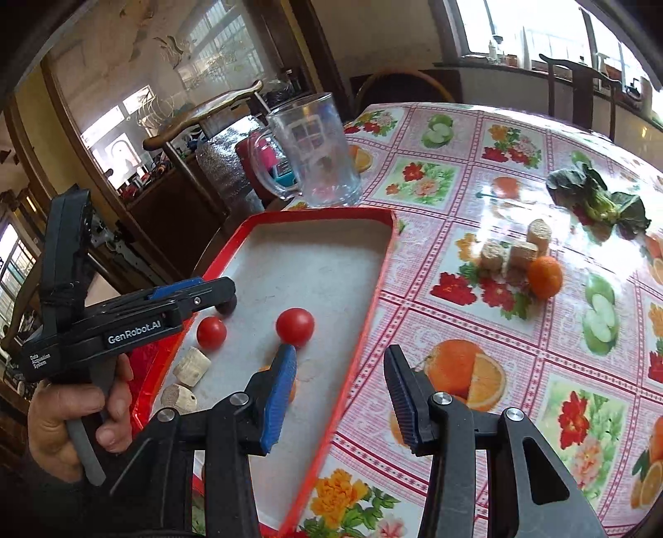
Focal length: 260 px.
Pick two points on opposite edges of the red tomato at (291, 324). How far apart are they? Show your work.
Actual size ≈ 3.1 cm
Edge pixels: (278, 317), (311, 334)
Size in pixels = √((311 − 278)² + (334 − 317)²) = 37 px
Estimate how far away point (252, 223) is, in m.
0.33
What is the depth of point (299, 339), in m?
0.20
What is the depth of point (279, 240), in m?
0.31
